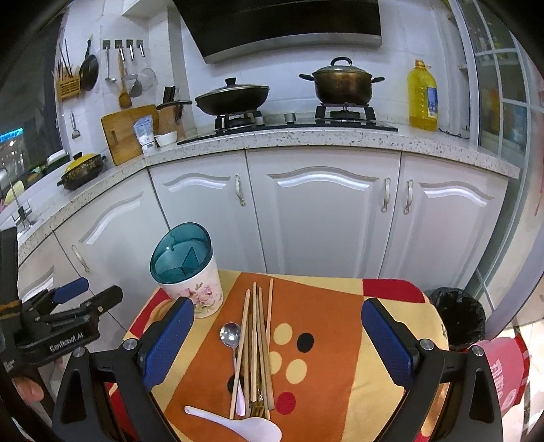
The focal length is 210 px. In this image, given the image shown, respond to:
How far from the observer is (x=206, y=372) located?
274 millimetres

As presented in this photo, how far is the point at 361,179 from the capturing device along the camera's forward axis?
52.8 centimetres

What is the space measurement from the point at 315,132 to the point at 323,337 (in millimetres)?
456

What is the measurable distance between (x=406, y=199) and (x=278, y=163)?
1.276 feet

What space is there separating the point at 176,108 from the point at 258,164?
0.711 meters

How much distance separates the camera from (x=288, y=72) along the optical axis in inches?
31.98

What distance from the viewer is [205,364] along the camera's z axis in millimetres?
286

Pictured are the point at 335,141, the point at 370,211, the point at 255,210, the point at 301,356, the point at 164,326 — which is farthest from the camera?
the point at 255,210

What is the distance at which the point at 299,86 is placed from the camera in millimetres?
848

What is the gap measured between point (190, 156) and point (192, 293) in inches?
20.03

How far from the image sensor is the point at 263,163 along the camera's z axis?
0.582 m

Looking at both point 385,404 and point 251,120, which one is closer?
point 385,404

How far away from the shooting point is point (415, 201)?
0.504 m

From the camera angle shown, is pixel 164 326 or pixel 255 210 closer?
pixel 164 326

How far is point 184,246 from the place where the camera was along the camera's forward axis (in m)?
0.380

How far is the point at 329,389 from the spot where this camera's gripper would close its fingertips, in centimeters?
21.7

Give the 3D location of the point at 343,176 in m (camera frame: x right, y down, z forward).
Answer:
(0.194, -0.181, 0.541)

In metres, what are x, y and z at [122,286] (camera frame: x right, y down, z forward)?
(-0.582, 0.174, 0.634)

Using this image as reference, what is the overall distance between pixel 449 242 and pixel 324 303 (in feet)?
1.787

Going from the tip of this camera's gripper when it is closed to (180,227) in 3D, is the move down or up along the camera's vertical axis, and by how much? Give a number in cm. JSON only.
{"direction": "up", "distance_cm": 6.3}

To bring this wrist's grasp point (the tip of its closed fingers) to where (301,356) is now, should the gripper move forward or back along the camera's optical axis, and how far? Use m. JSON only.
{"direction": "forward", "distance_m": 0.156}

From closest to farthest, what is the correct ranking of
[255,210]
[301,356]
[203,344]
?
1. [301,356]
2. [203,344]
3. [255,210]

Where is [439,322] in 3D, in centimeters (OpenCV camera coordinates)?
(29.9, 14.7, 27.0)

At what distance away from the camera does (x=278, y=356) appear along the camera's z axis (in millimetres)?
292

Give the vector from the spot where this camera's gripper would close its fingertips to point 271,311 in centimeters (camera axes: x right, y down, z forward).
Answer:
(-0.5, 9.0, 23.6)

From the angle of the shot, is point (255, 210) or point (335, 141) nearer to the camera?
point (335, 141)

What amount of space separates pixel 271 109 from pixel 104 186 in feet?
2.895
